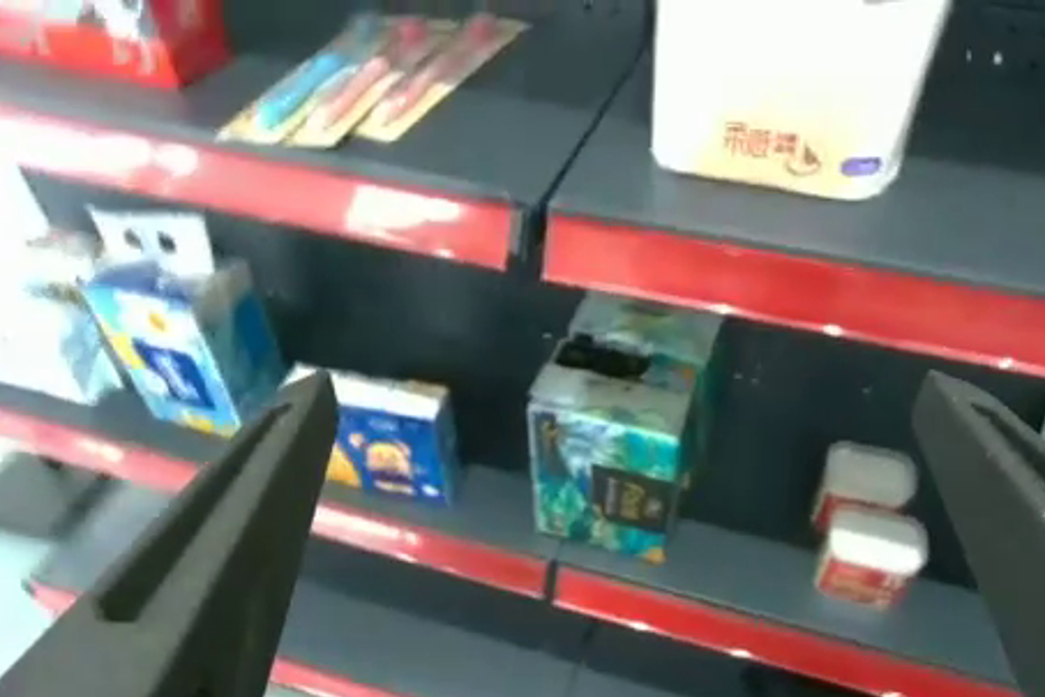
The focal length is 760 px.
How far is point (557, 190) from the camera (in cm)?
48.6
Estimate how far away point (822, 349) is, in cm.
77.1
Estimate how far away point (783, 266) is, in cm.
43.9
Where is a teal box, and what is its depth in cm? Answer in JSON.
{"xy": [188, 326], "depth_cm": 70.8}
